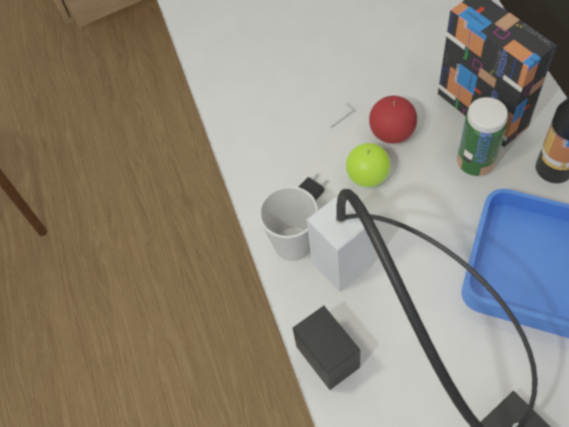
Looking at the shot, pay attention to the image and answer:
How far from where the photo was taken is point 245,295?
82.06 inches

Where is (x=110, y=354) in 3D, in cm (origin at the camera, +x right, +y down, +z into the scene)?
(-47.3, 38.4, 203.2)

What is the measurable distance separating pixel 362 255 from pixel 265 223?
149mm

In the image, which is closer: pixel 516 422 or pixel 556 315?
pixel 516 422

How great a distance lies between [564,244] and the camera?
1107 mm

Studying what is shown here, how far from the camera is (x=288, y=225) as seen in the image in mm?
1152

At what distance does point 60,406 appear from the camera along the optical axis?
197.3cm

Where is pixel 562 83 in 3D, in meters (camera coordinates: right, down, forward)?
(0.631, -0.296, 1.669)

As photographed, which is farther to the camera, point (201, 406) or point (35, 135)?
point (35, 135)

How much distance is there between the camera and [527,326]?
41.32 inches

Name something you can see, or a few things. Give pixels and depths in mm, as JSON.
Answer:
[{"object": "plug", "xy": [313, 187], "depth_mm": 1176}, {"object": "cup", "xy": [288, 220], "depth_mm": 1142}, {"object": "box", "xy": [326, 347], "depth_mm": 980}]

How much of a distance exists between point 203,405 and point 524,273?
1.104 meters

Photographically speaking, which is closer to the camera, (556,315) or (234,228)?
(556,315)

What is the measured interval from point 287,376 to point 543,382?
40.54 inches

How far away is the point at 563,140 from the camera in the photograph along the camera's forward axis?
1069mm

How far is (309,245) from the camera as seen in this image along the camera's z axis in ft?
3.524

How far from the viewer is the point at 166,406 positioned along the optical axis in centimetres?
194.8

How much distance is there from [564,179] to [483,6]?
297 millimetres
